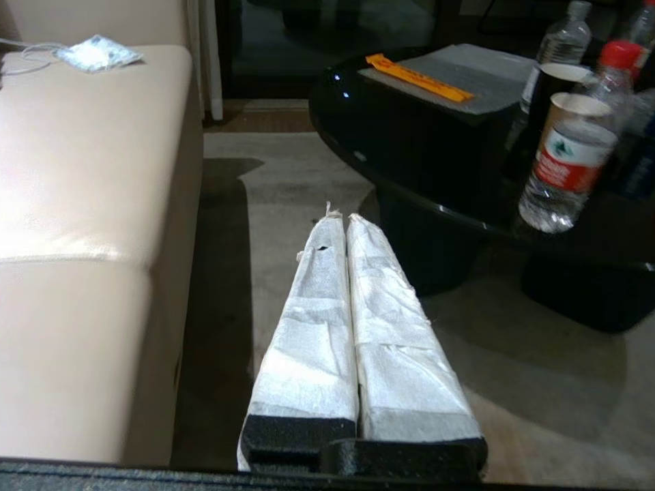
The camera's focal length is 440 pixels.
[request] Find the distance between the surface at (398, 179) and the camera.
(A) 0.371 m (B) 0.122 m (C) 0.647 m (D) 0.213 m
[reply] C
[request] Seen from the camera, which is farther off, the surface at (643, 234) or the surface at (466, 86)?
(A) the surface at (643, 234) (B) the surface at (466, 86)
[reply] B
[request] Estimate the camera's range to the surface at (21, 65).
(A) 1.573 m (B) 2.837 m (C) 0.872 m
[reply] C
[request] Please compute the straight-line distance between the surface at (643, 234) and the surface at (21, 65).
(A) 0.684 m (B) 1.132 m (C) 1.875 m
[reply] B
[request] I'm trying to figure out if the surface at (637, 426) or the surface at (116, 281) is closer to the camera. Which?
(A) the surface at (116, 281) (B) the surface at (637, 426)
[reply] A
[request] What's the z-distance of the surface at (84, 430) from the camera?
(A) 0.151 m (B) 0.322 m
[reply] B
[request] The surface at (84, 430) and the surface at (637, 426): distance?
(A) 7.370 m (B) 1.899 m (C) 0.964 m (D) 3.741 m
[reply] C
